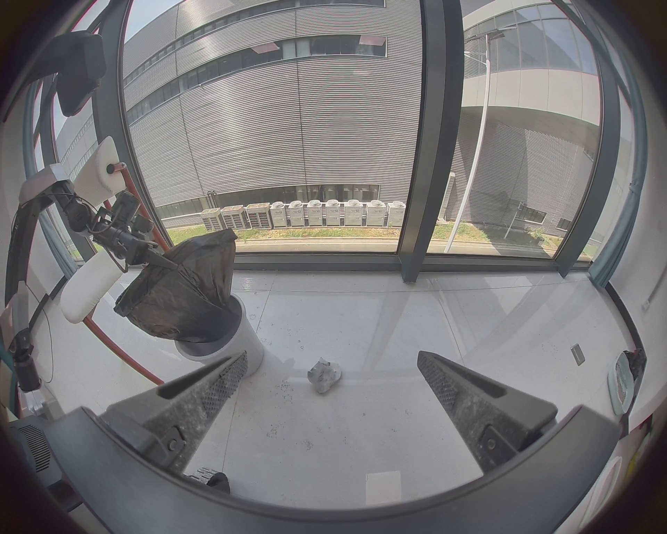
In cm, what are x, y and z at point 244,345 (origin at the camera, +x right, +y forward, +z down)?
(-24.9, 45.1, 21.6)

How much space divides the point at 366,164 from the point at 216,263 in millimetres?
648

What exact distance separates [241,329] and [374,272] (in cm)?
67.9

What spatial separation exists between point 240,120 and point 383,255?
0.91m

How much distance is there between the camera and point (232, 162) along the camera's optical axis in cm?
65.8

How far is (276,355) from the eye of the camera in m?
0.60

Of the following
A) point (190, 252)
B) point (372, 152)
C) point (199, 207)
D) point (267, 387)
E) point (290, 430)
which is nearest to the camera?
point (190, 252)

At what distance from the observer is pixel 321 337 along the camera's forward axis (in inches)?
25.81

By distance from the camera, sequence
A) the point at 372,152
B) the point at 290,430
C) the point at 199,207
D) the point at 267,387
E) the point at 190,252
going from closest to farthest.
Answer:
the point at 190,252 → the point at 290,430 → the point at 267,387 → the point at 372,152 → the point at 199,207

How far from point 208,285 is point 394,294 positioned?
724 millimetres

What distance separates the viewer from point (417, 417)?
0.42 meters

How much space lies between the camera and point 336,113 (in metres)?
0.54

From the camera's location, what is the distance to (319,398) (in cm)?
49.0

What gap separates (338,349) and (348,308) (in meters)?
0.19

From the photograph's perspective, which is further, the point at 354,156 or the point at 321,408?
the point at 354,156

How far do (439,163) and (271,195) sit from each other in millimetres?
690

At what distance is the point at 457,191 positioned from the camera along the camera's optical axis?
2.315ft

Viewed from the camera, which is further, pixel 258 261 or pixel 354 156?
pixel 258 261

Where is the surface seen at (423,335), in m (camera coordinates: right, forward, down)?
(0.355, 0.638, 0.264)

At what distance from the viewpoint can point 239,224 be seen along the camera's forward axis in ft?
2.83

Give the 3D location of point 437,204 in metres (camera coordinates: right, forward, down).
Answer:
(0.386, 0.588, -0.233)

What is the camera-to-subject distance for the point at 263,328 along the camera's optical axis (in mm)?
684

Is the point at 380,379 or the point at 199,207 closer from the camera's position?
the point at 380,379
